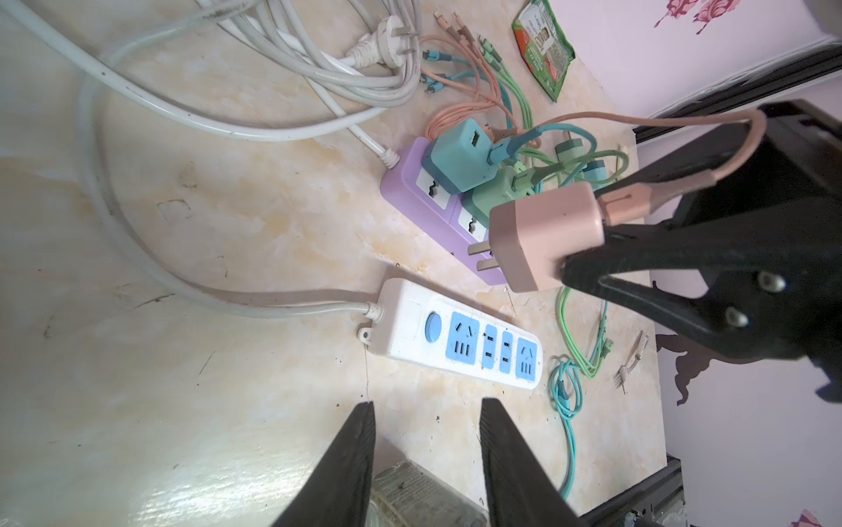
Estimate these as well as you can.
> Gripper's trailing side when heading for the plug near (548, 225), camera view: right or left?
Left.
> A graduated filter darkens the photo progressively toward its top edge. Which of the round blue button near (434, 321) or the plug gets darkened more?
The plug.
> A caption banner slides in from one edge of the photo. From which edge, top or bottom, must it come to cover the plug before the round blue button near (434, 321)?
Top.
